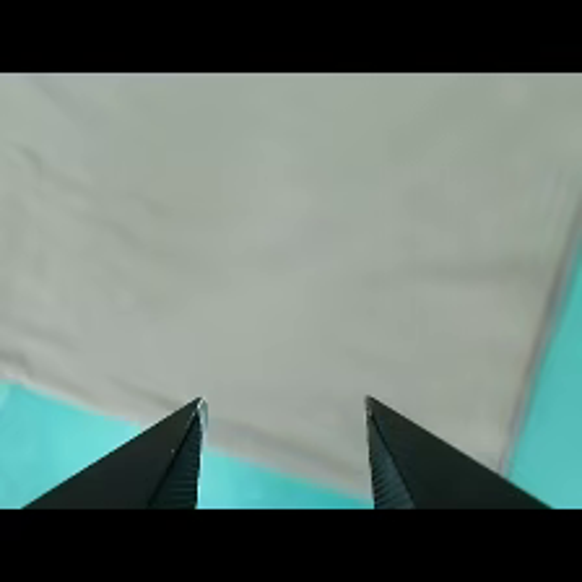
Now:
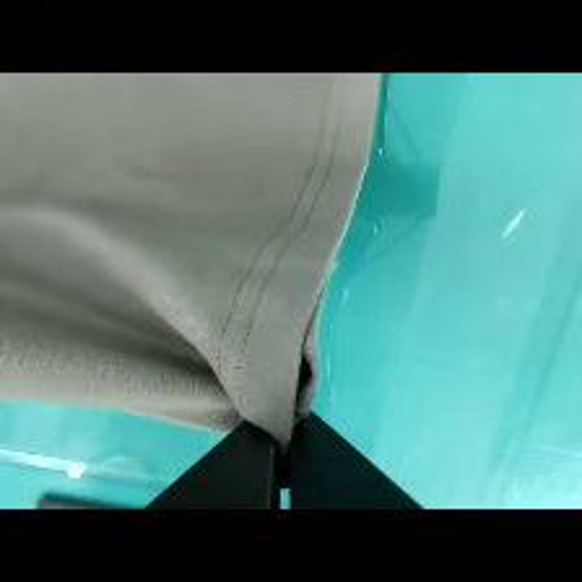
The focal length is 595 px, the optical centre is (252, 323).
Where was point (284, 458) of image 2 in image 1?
on the gripper
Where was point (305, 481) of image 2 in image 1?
on the gripper
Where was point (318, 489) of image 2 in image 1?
on the gripper
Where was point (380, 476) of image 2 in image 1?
on the gripper
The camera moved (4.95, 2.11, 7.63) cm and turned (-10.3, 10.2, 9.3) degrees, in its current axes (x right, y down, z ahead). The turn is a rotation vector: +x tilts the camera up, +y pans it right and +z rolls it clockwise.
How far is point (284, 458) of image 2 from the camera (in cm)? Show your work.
Same point in image 1: it moves with the camera, so can't triangulate
Depth ≈ 13.1 cm
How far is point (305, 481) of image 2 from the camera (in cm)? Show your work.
Same point in image 1: it moves with the camera, so can't triangulate
Depth ≈ 12.2 cm
